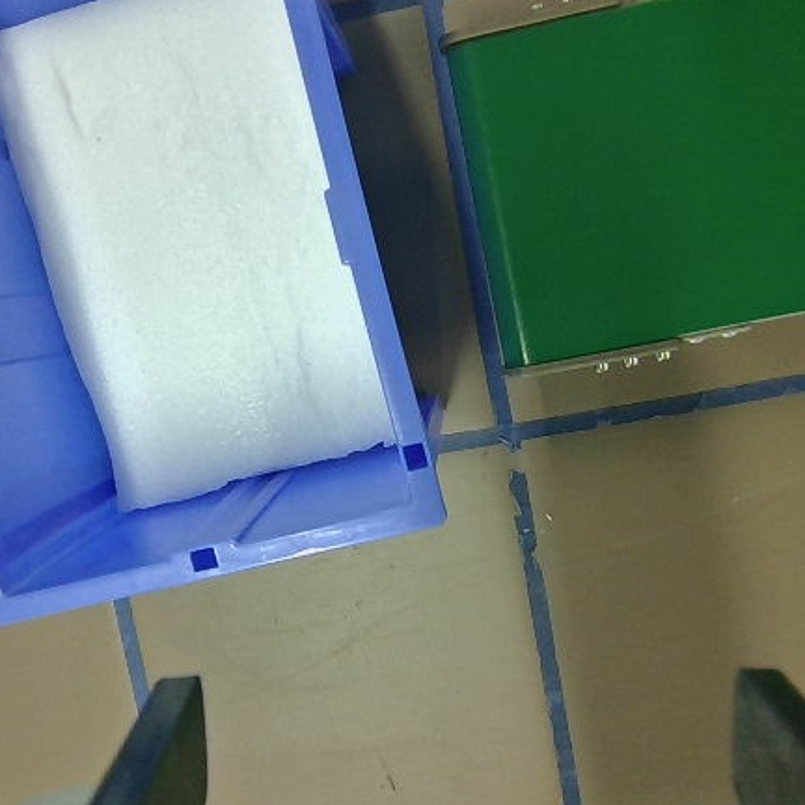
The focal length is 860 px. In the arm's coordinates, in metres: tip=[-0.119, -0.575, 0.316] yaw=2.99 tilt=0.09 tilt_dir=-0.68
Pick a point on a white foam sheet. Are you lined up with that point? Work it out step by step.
White foam sheet: at (155, 110)
Going straight down, the gripper lands at: (464, 445)
Error right in the image ≈ -0.154 m
Error up in the image ≈ 0.179 m
Image right, in the arm's axes = (cos(yaw), sin(yaw)) = (cos(2.99), sin(2.99)) = (-0.989, 0.151)
Image up, in the arm's axes = (-sin(yaw), cos(yaw)) = (-0.151, -0.989)
Move = error right × image right + error up × image up = -0.154 × (-0.989, 0.151) + 0.179 × (-0.151, -0.989) = (0.125, -0.200) m
Goal = tip + move = (-0.119, -0.575) + (0.125, -0.200) = (0.006, -0.775) m
Distance to move = √(0.125² + (-0.200)²) = 0.236 m
Lined up (within 0.02 m)? 0.236 ≥ 0.02, so no
